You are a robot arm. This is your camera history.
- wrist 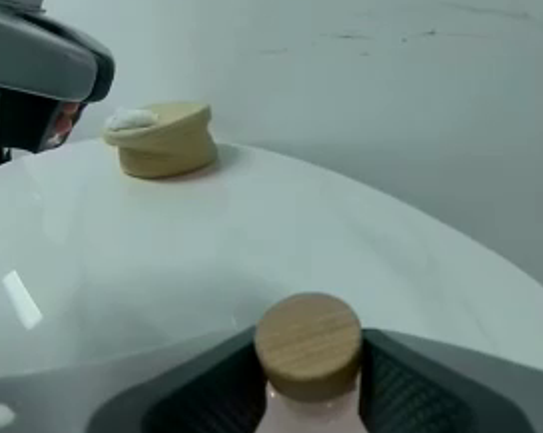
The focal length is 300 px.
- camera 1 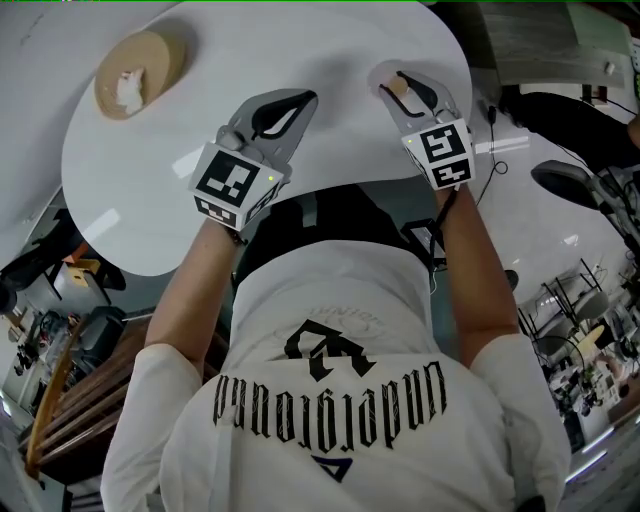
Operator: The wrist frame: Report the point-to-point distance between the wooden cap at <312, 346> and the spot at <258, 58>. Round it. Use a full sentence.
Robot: From the wooden cap at <312, 346> to the spot at <258, 58> it is 48 centimeters.
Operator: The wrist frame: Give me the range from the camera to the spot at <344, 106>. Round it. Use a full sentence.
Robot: Relative to the camera, the spot at <344, 106> sits at a depth of 42 centimeters.
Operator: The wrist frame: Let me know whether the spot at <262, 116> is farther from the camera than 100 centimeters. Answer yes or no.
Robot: no
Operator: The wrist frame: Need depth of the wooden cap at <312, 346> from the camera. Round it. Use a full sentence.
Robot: Seen from the camera, the wooden cap at <312, 346> lies at a depth of 9 centimeters.
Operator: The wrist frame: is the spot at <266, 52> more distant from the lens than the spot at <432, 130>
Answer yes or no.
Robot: yes
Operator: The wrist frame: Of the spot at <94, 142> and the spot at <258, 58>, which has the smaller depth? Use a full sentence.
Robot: Between the spot at <94, 142> and the spot at <258, 58>, the lens is nearest to the spot at <258, 58>.
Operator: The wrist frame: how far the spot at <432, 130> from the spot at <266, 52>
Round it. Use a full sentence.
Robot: Going straight from the spot at <432, 130> to the spot at <266, 52> covers 29 centimeters.
